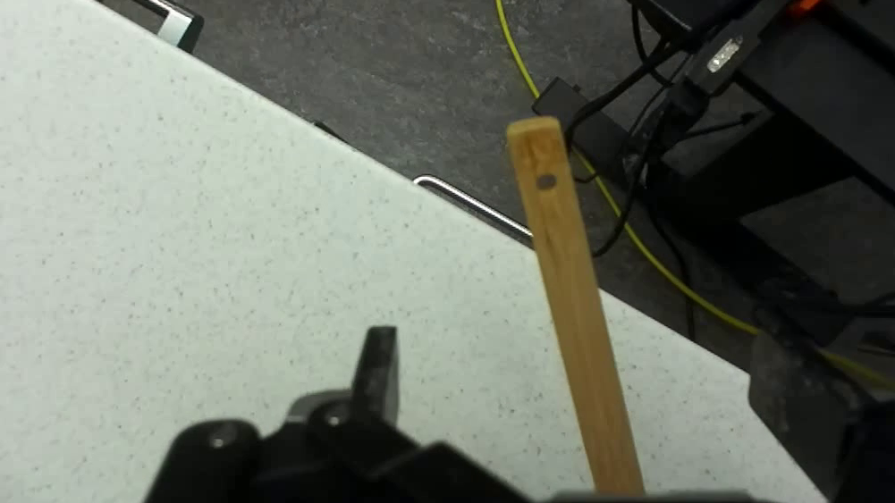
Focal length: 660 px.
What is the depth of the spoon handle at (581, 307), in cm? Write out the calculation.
Physical size ~ 1.5 cm
Edge pixels: (551, 315), (601, 302)
Size in pixels = sqrt((601 - 551)**2 + (315 - 302)**2) = 52 px
Depth = focal length * physical size / size in pixels = 660 * 1.5 / 52 = 19.0 cm
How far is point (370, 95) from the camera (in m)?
1.333
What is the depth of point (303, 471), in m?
0.111
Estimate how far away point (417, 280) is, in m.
0.332
